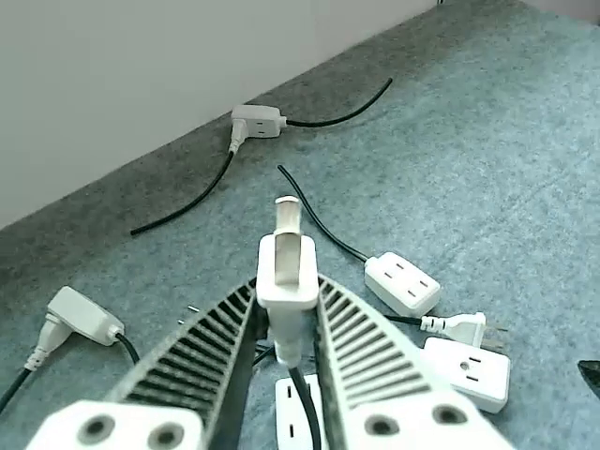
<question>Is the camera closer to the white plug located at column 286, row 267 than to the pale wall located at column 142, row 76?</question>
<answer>Yes</answer>
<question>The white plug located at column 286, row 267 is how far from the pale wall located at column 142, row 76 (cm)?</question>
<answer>35 cm</answer>
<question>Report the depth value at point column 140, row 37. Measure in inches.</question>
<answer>15 in</answer>
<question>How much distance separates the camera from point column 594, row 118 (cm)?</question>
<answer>41 cm</answer>
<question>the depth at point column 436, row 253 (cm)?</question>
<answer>33 cm</answer>
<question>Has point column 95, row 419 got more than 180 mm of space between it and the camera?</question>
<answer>No</answer>
